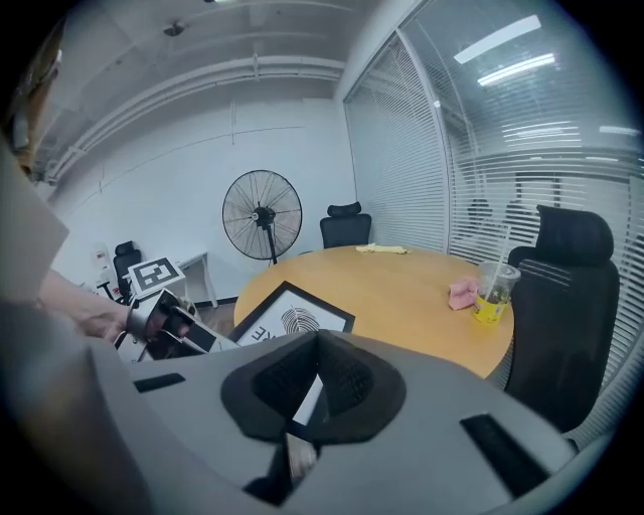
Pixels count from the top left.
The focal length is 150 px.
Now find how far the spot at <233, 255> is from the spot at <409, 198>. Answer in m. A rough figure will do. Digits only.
1.9
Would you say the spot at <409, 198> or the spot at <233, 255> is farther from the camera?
spot at <233, 255>
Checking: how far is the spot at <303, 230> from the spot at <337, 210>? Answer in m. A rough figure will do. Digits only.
0.5
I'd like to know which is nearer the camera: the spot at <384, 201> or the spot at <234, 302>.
spot at <384, 201>
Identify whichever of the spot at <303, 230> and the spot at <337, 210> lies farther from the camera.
spot at <303, 230>
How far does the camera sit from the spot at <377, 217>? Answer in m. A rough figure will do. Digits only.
1.4
